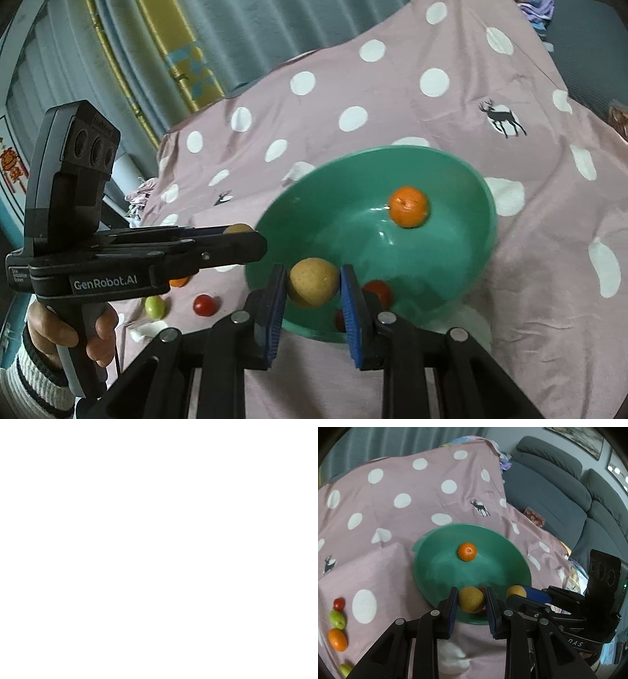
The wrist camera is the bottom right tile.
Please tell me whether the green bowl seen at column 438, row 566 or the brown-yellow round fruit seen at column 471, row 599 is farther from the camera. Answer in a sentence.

The green bowl is deeper.

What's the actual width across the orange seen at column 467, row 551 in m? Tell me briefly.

0.045 metres

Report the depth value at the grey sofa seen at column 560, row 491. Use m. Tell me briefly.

0.530 metres.

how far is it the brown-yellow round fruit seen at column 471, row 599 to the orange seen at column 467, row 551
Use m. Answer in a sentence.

I'd say 0.168 metres.

